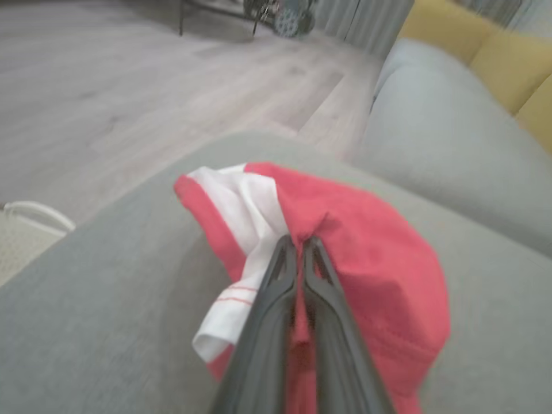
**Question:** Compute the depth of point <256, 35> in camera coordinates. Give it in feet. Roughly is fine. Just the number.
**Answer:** 7

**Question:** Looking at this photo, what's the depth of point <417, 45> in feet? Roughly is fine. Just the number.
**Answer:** 6

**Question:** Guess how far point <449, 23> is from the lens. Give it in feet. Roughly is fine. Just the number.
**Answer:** 7

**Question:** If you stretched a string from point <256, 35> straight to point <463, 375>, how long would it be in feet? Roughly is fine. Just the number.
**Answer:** 8

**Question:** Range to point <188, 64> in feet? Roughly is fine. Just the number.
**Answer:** 5

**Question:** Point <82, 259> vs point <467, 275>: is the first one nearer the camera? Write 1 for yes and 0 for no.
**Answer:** 1

